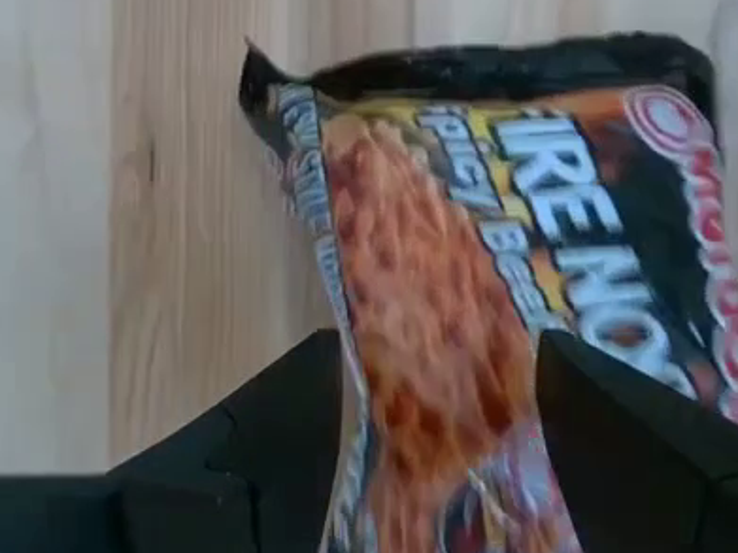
The black-red packet near (531, 287) is the target. How far do I shift sideways and vertically to align? -> 1.8 cm right and 0.6 cm up
How far ahead, along the approach direction, is the black-red packet near (531, 287) from the gripper fingers? -> Roughly 1.6 cm
